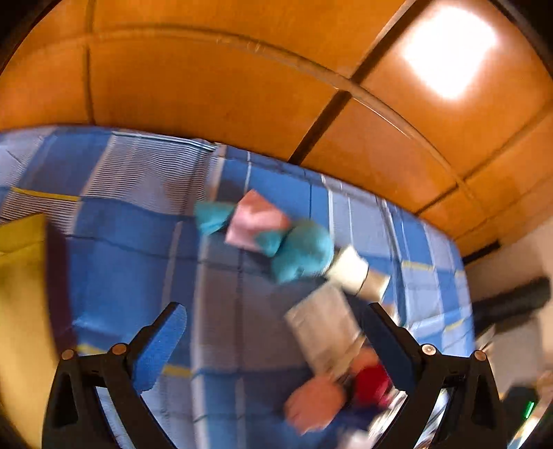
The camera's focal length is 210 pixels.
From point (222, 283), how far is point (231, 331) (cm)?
5.1 centimeters

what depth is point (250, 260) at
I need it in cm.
23.3 centimeters

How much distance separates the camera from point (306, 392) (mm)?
158 millimeters

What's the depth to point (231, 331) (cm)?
18.6 centimeters

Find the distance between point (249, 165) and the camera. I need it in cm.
28.8 centimeters

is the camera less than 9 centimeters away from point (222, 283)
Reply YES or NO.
NO

